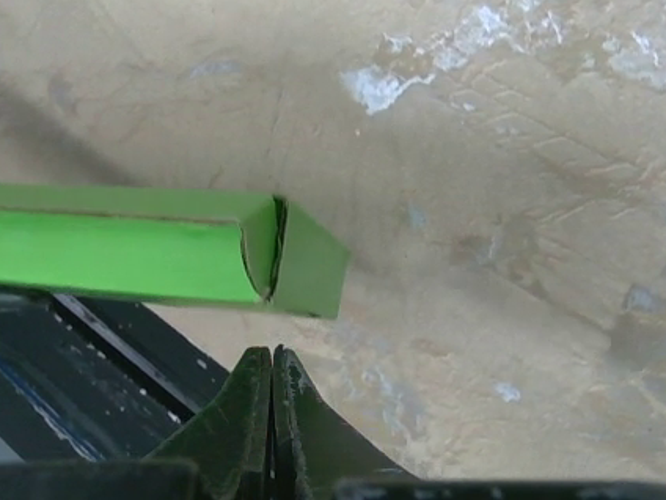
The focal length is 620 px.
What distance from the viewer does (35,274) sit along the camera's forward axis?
146 mm

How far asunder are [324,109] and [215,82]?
5.0 cm

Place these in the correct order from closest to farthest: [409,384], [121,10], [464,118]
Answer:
[464,118] → [409,384] → [121,10]

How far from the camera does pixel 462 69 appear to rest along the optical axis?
8.21 inches

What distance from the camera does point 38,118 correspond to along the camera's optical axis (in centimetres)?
30.3

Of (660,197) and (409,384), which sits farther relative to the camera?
(409,384)

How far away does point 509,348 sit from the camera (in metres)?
0.22

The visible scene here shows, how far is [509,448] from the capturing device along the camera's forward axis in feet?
0.74

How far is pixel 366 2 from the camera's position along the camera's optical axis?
21.8cm

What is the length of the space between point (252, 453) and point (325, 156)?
0.17m

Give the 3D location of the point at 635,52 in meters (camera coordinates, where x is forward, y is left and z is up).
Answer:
(0.187, -0.086, 0.056)

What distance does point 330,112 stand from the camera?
23.2cm

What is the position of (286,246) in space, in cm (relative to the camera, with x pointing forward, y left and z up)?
(14.1, 1.1, 0.1)

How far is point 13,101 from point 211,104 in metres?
0.13

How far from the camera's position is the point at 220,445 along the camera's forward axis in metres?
0.08

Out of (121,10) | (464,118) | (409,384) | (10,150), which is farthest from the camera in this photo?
(10,150)

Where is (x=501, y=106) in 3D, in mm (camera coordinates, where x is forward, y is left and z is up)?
(205, -53, 46)

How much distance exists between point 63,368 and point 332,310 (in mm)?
204

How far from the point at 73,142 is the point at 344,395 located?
17.8cm

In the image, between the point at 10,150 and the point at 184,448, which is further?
the point at 10,150

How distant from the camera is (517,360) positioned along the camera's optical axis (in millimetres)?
219

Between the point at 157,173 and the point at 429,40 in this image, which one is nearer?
the point at 429,40

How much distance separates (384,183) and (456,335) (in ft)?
0.20
